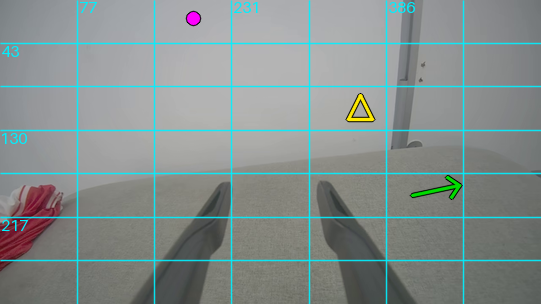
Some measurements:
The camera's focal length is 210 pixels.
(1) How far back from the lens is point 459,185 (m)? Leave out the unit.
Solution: 0.307
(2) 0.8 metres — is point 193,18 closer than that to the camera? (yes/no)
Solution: yes
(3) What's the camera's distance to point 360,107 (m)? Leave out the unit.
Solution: 0.553
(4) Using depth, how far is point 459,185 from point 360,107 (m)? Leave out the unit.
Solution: 0.301
